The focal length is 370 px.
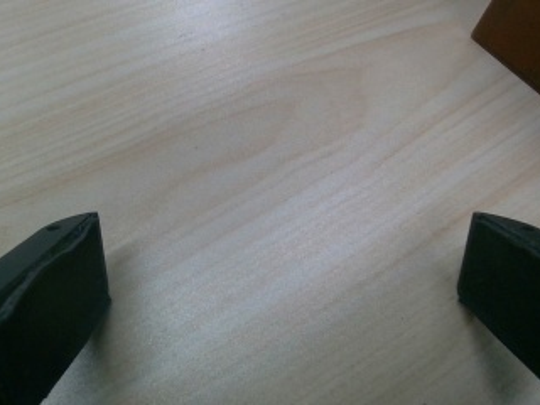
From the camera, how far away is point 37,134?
0.118 metres

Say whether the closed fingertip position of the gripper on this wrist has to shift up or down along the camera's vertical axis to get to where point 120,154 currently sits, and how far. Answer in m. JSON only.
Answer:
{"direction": "up", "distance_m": 0.023}

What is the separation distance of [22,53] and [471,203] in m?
0.168

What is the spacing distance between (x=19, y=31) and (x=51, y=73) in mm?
30

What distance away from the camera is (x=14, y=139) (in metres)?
0.117

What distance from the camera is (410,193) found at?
0.116 metres

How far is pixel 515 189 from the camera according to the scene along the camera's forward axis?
0.118 m

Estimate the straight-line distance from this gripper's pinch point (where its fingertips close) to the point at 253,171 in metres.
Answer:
0.019

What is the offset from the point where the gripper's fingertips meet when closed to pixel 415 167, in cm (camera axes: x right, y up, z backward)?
(4.5, 1.9, -0.6)

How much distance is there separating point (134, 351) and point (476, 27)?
0.162 m

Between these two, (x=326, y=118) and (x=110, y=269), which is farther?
(x=326, y=118)

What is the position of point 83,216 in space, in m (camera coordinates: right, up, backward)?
(-0.042, -0.003, -0.080)

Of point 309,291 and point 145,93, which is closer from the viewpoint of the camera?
point 309,291

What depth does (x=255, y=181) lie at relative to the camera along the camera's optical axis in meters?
0.115

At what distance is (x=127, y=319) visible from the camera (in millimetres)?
94

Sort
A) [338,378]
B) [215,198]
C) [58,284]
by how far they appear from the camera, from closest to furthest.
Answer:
1. [58,284]
2. [338,378]
3. [215,198]

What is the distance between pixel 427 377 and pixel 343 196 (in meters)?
0.052

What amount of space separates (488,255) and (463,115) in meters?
0.069

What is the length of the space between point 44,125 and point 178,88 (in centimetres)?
4.8

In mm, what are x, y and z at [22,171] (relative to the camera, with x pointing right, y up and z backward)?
(-79, 10, -112)

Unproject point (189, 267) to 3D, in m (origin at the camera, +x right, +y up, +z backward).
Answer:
(-0.023, -0.018, -0.102)

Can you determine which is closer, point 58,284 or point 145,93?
point 58,284

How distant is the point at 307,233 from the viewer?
0.108 m

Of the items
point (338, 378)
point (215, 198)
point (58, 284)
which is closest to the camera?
point (58, 284)

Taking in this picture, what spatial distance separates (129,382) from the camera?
8.8cm

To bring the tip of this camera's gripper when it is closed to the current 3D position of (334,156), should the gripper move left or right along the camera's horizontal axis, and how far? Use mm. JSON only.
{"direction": "right", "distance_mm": 19}

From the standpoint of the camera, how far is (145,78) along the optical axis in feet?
0.432
